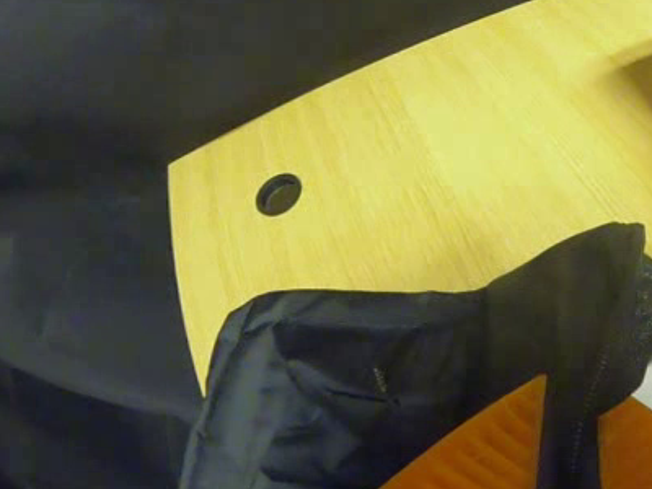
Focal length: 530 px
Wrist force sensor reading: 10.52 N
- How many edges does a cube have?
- A cube has 12 edges.
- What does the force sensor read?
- The wrist force sensor reads 10.52 N.
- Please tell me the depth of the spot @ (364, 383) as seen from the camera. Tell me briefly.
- Estimated at 39.5 centimetres.
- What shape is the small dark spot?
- Round, slightly oval
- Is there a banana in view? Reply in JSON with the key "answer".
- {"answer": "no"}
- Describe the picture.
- A pale, wood-grained panel with a dark round spot lies among black fabric, with an orange-brown surface showing at the bottom right.
